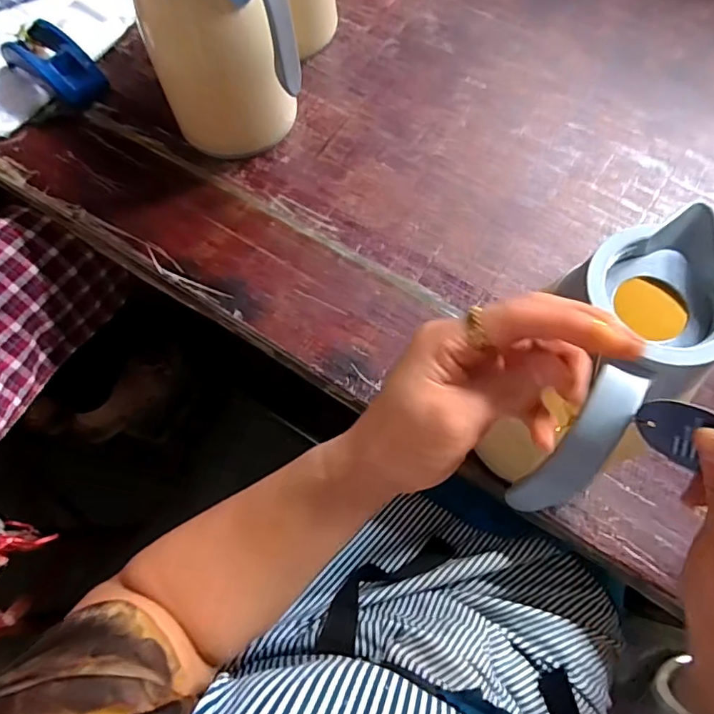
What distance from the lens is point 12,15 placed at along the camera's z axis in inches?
29.03

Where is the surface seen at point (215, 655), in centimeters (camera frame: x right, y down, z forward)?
(-8.8, 18.8, 32.2)

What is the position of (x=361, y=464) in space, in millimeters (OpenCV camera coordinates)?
(3, 58, 275)

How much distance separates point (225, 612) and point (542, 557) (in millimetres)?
336

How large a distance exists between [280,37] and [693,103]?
1.580ft

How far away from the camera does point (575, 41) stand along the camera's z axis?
2.187 feet

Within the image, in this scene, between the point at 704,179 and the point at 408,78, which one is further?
the point at 408,78

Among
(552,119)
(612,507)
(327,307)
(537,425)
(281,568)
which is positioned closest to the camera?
(537,425)

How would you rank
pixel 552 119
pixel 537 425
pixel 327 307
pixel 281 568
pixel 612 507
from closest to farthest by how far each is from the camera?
pixel 537 425 → pixel 281 568 → pixel 612 507 → pixel 327 307 → pixel 552 119

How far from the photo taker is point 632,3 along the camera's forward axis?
67.8 cm

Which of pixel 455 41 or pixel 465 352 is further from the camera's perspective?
pixel 455 41

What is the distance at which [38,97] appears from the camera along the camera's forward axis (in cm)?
68.1

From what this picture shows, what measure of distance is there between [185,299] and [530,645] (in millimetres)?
499

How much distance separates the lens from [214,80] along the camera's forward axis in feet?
1.847

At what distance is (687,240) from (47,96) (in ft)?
2.438

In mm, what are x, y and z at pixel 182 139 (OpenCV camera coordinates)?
(-208, -258, 647)

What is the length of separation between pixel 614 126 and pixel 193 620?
2.157 feet

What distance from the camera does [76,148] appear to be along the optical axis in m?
0.651

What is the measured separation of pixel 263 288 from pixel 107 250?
21.2 centimetres

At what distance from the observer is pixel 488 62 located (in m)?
0.666

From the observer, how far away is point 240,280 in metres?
0.567

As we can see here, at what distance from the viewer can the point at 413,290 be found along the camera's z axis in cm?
55.5

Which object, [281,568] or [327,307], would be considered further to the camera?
[327,307]
